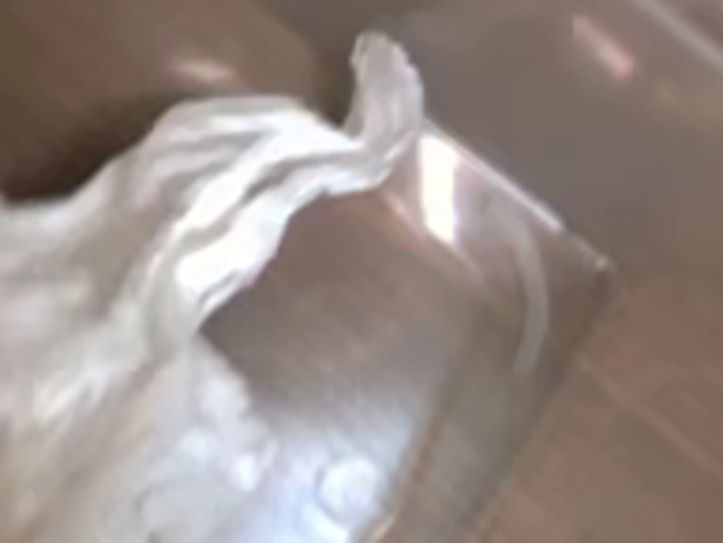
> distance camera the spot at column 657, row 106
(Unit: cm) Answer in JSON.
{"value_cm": 23.8}
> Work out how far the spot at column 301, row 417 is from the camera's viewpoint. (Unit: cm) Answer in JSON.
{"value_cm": 27.2}
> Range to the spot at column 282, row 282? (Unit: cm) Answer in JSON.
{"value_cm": 27.3}
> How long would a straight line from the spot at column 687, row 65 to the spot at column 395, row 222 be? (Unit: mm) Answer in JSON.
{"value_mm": 82}
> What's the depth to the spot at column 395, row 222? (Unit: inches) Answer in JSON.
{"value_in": 11.1}
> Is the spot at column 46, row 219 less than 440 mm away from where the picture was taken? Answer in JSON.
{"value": true}
